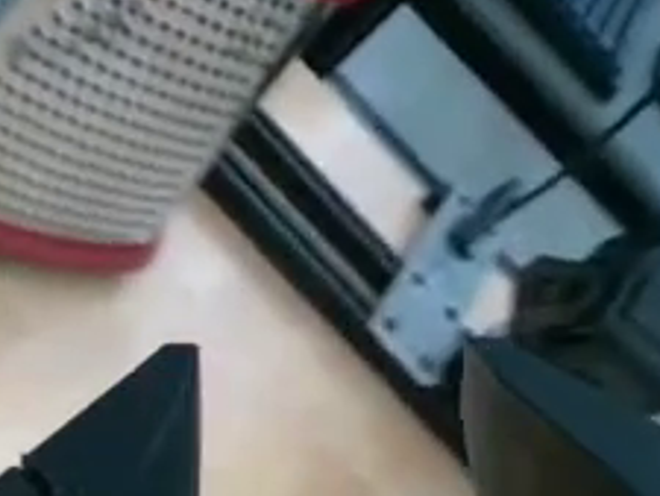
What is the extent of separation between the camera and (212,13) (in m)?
0.348

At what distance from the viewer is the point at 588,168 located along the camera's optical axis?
0.833 m

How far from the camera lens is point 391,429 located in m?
0.540

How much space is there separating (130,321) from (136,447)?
38.5 cm

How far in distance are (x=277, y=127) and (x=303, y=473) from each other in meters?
0.220

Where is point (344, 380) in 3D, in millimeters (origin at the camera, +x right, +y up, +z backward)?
(6, -73, -536)

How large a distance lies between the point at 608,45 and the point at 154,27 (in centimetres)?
61.7

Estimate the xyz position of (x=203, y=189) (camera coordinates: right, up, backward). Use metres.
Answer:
(-0.074, 0.034, -0.542)

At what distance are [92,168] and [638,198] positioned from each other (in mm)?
573

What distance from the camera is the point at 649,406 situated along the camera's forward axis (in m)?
0.500

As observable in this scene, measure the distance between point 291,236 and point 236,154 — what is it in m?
0.060

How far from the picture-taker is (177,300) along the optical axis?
482 millimetres

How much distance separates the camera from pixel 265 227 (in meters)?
0.542

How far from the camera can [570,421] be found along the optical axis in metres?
0.084

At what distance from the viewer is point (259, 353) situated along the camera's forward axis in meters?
0.501

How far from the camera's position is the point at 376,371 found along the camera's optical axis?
0.554 m

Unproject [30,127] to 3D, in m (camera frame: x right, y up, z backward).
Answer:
(-0.122, 0.049, -0.374)

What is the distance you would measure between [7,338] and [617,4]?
0.742 meters
